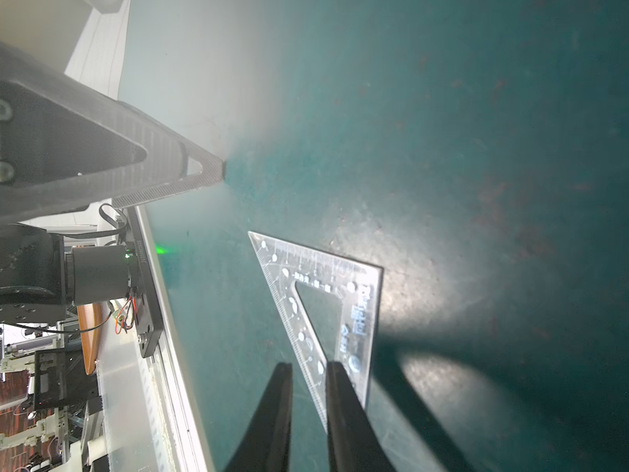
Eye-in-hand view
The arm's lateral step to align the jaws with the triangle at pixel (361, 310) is 0.8 in to the right.
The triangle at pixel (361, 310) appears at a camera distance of 3.6 in.
